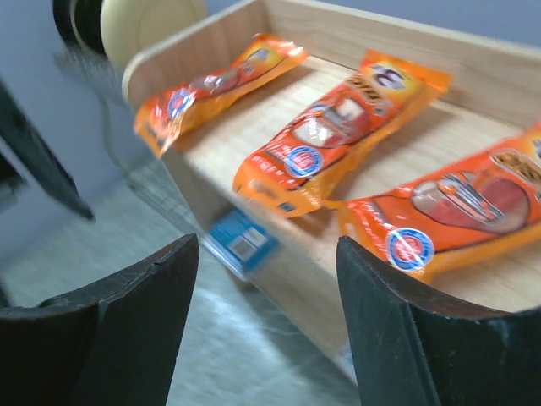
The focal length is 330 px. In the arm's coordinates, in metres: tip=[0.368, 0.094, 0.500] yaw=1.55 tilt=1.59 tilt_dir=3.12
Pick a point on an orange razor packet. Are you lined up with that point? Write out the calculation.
Orange razor packet: pixel (292, 173)
Going straight down, the gripper lands at: (281, 287)
Error right in the image ≈ 0.007 m
Error up in the image ≈ 0.081 m
Image right, in the arm's axes = (cos(yaw), sin(yaw)) = (cos(1.55), sin(1.55)) = (0.021, 1.000)
Image up, in the arm's axes = (-sin(yaw), cos(yaw)) = (-1.000, 0.021)
Move = error right × image right + error up × image up = 0.007 × (0.021, 1.000) + 0.081 × (-1.000, 0.021) = (-0.081, 0.009) m
Target = tip + move = (0.368, 0.094) + (-0.081, 0.009) = (0.287, 0.103) m
Distance to move = √((-0.081)² + 0.009²) = 0.081 m
Lined up (within 0.02 m)? 0.081 ≥ 0.02, so no
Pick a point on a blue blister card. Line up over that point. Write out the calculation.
Blue blister card: pixel (239, 241)
Going straight down, the gripper lands at: (281, 287)
Error right in the image ≈ -0.095 m
Error up in the image ≈ 0.176 m
Image right, in the arm's axes = (cos(yaw), sin(yaw)) = (cos(1.55), sin(1.55)) = (0.021, 1.000)
Image up, in the arm's axes = (-sin(yaw), cos(yaw)) = (-1.000, 0.021)
Move = error right × image right + error up × image up = -0.095 × (0.021, 1.000) + 0.176 × (-1.000, 0.021) = (-0.178, -0.091) m
Target = tip + move = (0.368, 0.094) + (-0.178, -0.091) = (0.190, 0.003) m
Distance to move = √((-0.178)² + (-0.091)²) = 0.200 m
Lined up to begin with (within 0.02 m)? 0.200 ≥ 0.02, so no
